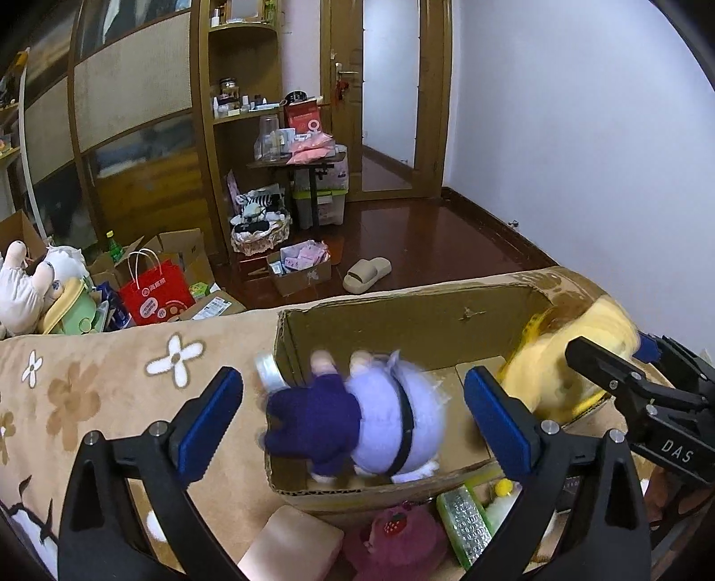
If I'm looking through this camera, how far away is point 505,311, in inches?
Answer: 9.8 inches
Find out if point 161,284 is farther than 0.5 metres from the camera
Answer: yep
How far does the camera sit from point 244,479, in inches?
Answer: 7.6 inches
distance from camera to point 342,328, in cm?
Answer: 23.3 centimetres
